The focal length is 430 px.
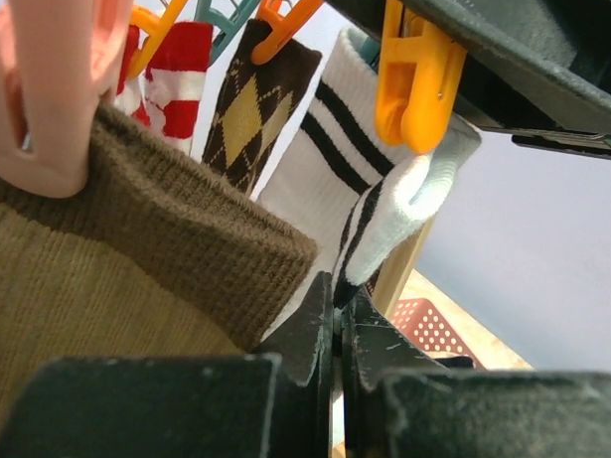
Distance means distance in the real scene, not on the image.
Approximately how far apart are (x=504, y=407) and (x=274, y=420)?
0.017 meters

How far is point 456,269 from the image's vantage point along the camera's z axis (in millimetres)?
891

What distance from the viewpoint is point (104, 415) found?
0.106 feet

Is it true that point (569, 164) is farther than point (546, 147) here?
Yes

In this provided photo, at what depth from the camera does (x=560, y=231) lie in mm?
724

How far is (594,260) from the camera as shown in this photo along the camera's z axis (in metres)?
0.691

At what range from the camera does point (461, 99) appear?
13.3cm

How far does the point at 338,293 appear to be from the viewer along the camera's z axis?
4.66 inches

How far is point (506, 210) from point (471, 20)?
783mm

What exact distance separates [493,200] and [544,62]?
0.780 meters

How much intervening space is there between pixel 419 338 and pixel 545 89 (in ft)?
2.034

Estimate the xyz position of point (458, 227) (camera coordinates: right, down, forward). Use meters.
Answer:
(0.320, -0.004, 0.874)

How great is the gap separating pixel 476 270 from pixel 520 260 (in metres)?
0.094

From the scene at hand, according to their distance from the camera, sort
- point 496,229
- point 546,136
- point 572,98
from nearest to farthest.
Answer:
point 572,98 → point 546,136 → point 496,229

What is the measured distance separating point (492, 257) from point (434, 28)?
81.5 cm

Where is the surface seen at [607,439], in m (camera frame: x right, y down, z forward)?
(0.021, 0.015, 0.028)

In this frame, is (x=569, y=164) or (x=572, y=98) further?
(x=569, y=164)

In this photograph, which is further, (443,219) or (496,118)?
(443,219)

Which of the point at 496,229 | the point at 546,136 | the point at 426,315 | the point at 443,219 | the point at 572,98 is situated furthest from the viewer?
the point at 443,219

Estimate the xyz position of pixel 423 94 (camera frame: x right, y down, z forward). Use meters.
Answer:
(0.029, -0.032, 0.101)

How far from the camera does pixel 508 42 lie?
93mm

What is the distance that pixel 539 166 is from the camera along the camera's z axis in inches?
28.95

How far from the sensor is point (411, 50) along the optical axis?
10.2cm
